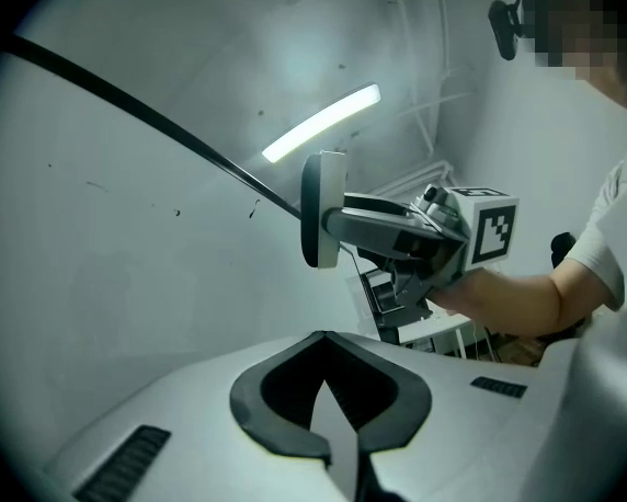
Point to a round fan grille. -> I can't see the round fan grille here.
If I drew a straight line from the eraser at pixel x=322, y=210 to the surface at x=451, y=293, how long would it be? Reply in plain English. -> Roughly 17.1cm in a straight line.
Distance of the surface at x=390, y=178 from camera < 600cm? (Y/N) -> Y
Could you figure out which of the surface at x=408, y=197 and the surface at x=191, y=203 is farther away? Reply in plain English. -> The surface at x=408, y=197, by depth.
